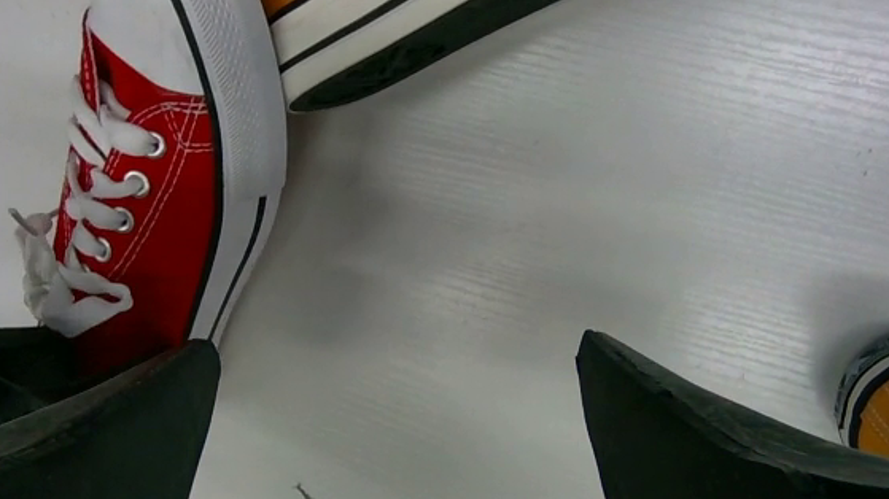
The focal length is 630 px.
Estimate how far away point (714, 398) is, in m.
0.100
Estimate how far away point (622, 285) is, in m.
0.257
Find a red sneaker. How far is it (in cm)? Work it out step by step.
Position in the image: (177, 127)
Edge pixels: (75, 114), (284, 173)
Size in pixels = √((284 - 75)² + (173 - 114)²) = 217 px
Physical size ≈ 7.4 cm
Distance from the camera = focal length · physical size / size in pixels = 630 · 7.4 / 217 = 21.5 cm
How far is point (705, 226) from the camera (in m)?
0.240
